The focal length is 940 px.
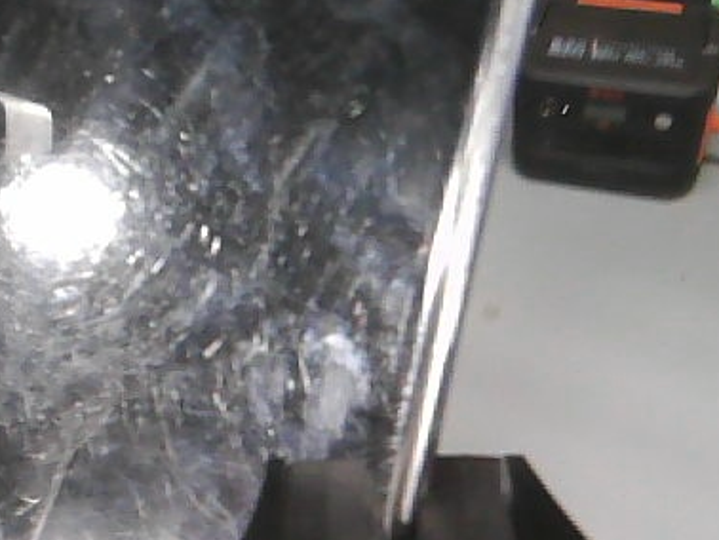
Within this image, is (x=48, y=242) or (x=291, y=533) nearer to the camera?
(x=291, y=533)

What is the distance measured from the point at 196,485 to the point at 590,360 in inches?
48.17

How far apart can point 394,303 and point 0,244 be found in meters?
0.065

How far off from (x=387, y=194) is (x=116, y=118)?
4.6cm

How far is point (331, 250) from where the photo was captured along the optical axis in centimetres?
13.8

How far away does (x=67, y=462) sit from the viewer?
149 mm

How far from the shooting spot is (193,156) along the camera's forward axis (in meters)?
0.145

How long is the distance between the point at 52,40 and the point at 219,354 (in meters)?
0.059

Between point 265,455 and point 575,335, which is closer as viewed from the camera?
point 265,455

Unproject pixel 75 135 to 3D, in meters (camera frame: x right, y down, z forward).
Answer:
(-0.045, -0.021, 0.151)

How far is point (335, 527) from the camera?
10.1 centimetres

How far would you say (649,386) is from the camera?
121.2cm

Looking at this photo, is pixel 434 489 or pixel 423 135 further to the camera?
pixel 423 135

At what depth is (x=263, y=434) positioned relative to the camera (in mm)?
142

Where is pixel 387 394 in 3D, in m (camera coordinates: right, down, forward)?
(0.004, 0.018, 0.137)

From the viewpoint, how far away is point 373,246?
0.137m

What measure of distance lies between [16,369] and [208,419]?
3.4 centimetres

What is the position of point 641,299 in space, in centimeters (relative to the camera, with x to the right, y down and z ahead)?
(39.9, 4.2, 132.2)

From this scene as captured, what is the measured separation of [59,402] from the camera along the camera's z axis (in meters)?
0.150

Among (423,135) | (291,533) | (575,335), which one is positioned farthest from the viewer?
(575,335)

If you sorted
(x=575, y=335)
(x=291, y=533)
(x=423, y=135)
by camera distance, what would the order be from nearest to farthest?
(x=291, y=533) < (x=423, y=135) < (x=575, y=335)

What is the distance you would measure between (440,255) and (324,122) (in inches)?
1.06

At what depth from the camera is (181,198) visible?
14.5 cm
